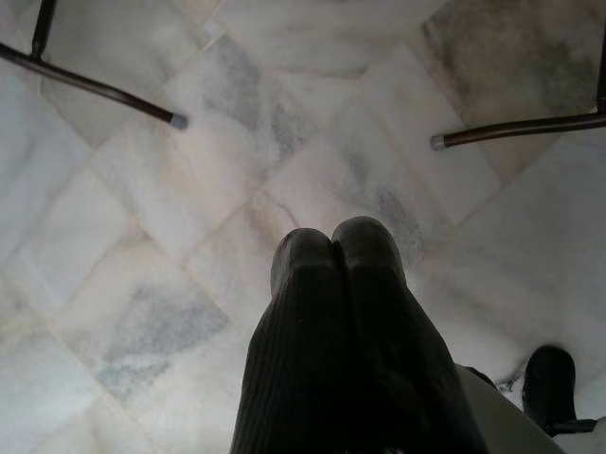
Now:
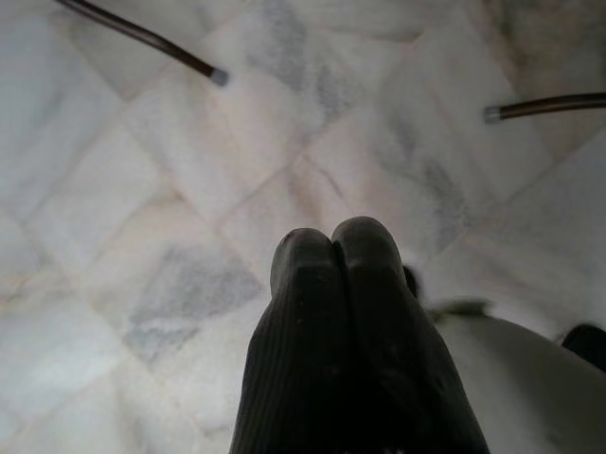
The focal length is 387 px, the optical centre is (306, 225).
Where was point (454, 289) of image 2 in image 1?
hidden
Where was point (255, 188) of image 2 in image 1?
[217, 225]
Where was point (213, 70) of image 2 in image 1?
[173, 116]
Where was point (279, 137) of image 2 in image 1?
[238, 175]
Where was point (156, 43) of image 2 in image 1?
[117, 96]
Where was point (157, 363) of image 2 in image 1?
[131, 400]
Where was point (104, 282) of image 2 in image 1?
[78, 322]
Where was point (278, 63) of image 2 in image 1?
[235, 105]
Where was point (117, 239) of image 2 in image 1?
[89, 280]
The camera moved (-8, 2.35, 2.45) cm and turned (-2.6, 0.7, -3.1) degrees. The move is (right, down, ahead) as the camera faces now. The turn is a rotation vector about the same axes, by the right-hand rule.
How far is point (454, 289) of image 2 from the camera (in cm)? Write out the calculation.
In image 1: hidden, so can't triangulate
Estimated depth ~ 64.1 cm
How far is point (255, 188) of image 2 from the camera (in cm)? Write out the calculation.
In image 1: (217, 225)
Lens distortion: small
With the camera's turn undone = (217, 225) rotated by (2.6, -0.7, 3.1) degrees = (212, 202)
Disparity in x = 212 - 255 = -43 px
Pixels from centre = 212 - 306 = -94 px
Depth = (focal length * move right - pixels from centre * move ahead) / disparity = (387 * (-8) - (-94) * 2.45) / (-43) = (-3096 - (-230.3)) / (-43) = -2865.7 / (-43) = 66.6 cm
